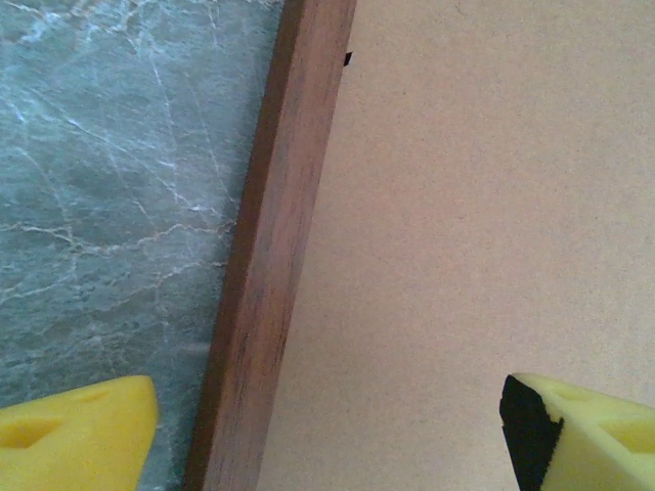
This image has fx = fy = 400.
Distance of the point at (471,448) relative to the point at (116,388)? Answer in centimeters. That's roughly 15.4 centimeters.
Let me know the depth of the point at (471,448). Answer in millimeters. Somewhere near 175 millimeters.
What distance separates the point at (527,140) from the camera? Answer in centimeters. 17.4 centimeters, roughly.
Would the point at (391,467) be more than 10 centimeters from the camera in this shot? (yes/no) Yes
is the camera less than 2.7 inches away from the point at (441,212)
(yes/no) No
